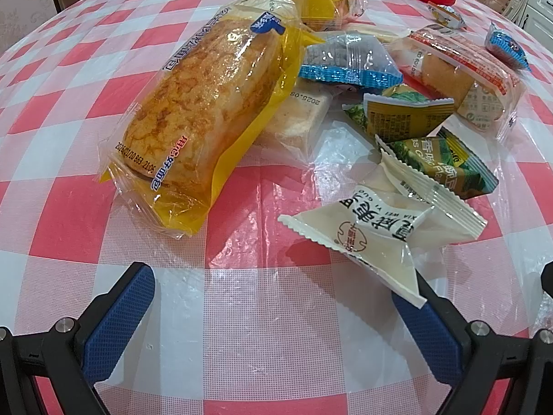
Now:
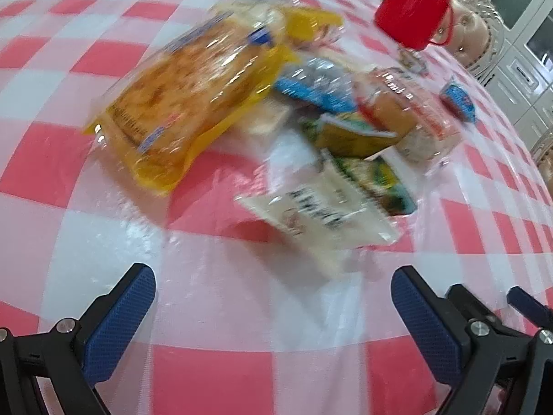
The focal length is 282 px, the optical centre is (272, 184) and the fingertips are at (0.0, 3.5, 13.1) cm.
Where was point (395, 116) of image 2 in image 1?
[448, 79]
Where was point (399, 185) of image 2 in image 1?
[473, 158]
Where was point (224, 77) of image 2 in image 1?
[234, 80]
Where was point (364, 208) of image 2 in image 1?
[437, 199]
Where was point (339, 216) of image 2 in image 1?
[409, 219]
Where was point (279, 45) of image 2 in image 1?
[289, 28]
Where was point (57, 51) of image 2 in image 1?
[72, 101]
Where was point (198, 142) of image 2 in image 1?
[223, 161]
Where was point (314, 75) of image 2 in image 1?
[345, 53]
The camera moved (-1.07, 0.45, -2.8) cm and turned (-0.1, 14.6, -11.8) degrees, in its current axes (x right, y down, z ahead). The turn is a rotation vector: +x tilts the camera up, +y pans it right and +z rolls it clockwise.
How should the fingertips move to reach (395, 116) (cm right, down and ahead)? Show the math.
Same point in image 1: (448, 79)
Lens distortion: too large to triangulate
Depth ≈ 22.7 cm
Right of the camera ≈ 10.9 cm
Down from the camera ≈ -6.0 cm
From the fingertips = (right, down, depth) - fingertips = (10.9, -6.0, 22.7) - (0.0, 3.5, 13.1) = (10.9, -9.5, 9.6) cm
Would closing now pinch that exact spot? no
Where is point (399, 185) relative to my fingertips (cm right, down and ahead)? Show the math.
Same point in image 1: (473, 158)
Lens distortion: too large to triangulate
Depth ≈ 17.8 cm
Right of the camera ≈ 8.6 cm
Down from the camera ≈ 0.1 cm
From the fingertips = (right, down, depth) - fingertips = (8.6, 0.1, 17.8) - (0.0, 3.5, 13.1) = (8.6, -3.4, 4.7) cm
Would closing now pinch that exact spot? no
